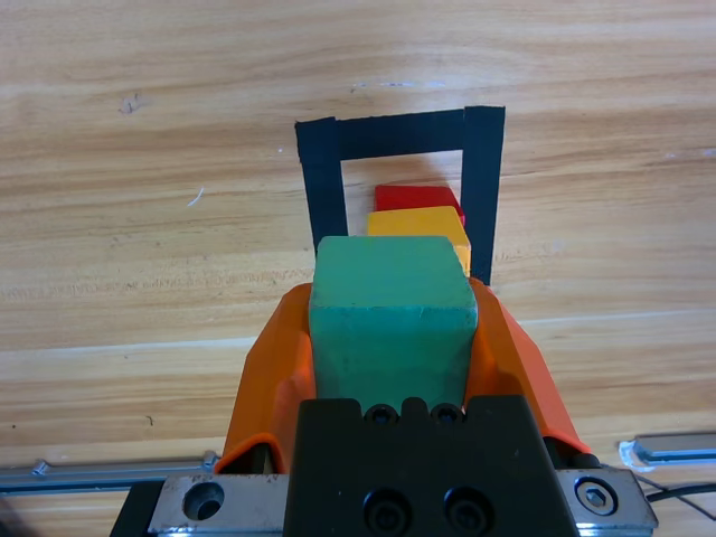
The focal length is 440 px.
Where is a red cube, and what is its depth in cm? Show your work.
Pixel: (392, 196)
Edge pixels: (375, 192), (459, 206)
Size in the image = √((459 − 375)² + (206 − 192)²) = 85 px
Real size ≈ 4.3 cm
Distance from the camera = focal length × real size ÷ size in the image = 440 × 4.3 ÷ 85 = 22.3 cm
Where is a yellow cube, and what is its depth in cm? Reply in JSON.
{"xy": [431, 220], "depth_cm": 18.3}
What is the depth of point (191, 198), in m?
0.236
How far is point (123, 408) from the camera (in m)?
0.315
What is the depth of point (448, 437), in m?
0.072
